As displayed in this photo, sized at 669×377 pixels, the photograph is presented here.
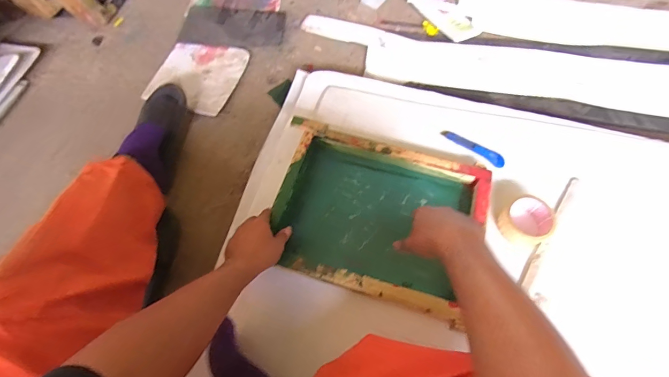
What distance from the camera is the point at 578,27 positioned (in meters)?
0.992

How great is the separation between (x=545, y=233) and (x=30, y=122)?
1186 mm

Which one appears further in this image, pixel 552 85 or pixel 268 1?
pixel 268 1

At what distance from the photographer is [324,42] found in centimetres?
99.8

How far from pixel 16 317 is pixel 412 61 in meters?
0.914

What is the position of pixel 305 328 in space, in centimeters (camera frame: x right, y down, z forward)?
(-5.4, 25.8, 66.4)

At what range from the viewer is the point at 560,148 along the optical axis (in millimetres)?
772

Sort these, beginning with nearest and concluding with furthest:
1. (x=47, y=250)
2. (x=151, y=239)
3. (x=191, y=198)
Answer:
1. (x=47, y=250)
2. (x=151, y=239)
3. (x=191, y=198)

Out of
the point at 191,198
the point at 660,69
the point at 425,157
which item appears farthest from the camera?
the point at 660,69

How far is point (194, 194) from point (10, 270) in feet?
1.335

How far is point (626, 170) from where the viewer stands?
2.437ft

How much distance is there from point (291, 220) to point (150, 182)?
11.18 inches

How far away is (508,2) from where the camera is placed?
3.421 feet

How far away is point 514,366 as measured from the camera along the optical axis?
0.279m

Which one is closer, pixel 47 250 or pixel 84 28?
pixel 47 250

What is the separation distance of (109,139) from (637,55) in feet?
4.464

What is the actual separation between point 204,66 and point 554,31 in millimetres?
964

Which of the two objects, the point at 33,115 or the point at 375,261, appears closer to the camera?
the point at 375,261

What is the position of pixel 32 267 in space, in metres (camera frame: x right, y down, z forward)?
(-0.370, 0.097, 0.439)

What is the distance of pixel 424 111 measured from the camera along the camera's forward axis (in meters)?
0.816

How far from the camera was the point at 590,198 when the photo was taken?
72.1cm

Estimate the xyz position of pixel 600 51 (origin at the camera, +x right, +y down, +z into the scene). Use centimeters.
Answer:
(70.4, -36.2, 94.9)

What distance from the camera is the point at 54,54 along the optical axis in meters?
0.952
